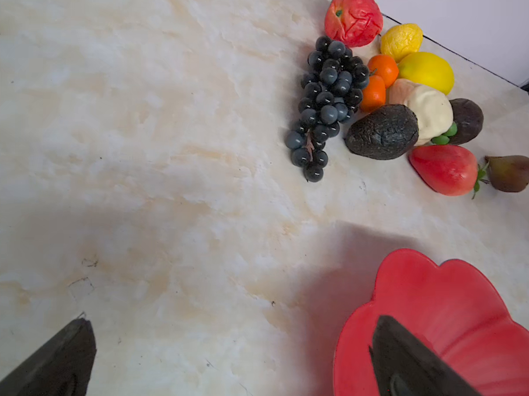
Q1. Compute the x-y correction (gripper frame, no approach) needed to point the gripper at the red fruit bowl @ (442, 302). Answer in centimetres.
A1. Right 19.9 centimetres, down 13.8 centimetres.

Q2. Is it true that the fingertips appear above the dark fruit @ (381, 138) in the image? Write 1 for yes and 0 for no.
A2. 0.

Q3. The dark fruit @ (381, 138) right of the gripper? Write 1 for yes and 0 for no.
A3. 1

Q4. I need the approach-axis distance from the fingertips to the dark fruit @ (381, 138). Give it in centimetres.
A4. 23.7 centimetres.

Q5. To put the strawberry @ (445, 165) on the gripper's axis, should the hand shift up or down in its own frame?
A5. Down.

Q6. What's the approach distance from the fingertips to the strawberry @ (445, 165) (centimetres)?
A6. 25.6 centimetres.

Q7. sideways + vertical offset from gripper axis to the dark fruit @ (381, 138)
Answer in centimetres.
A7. Right 16.6 centimetres, down 2.7 centimetres.

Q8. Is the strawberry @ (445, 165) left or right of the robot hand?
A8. Right.

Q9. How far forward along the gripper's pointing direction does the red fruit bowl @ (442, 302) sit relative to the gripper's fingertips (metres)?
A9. 0.129 metres.

